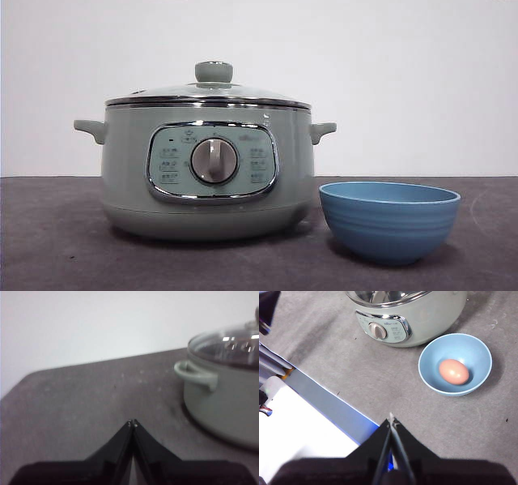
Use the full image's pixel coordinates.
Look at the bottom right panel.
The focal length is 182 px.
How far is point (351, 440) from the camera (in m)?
0.387
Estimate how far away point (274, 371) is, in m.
1.596
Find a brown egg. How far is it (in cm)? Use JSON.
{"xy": [454, 371], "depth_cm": 33.2}
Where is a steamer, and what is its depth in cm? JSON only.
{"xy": [421, 319], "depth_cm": 33.0}
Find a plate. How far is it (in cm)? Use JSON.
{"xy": [433, 371], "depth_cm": 36.3}
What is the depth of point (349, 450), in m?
0.379
